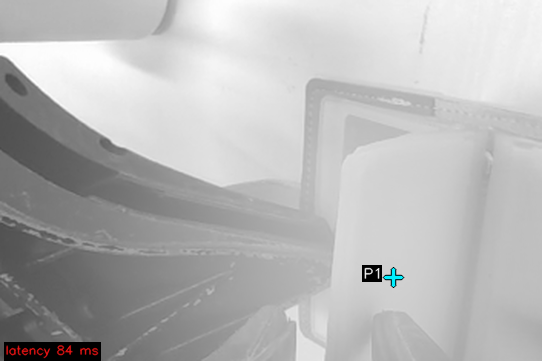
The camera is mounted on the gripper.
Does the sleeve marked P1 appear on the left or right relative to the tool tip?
Right.
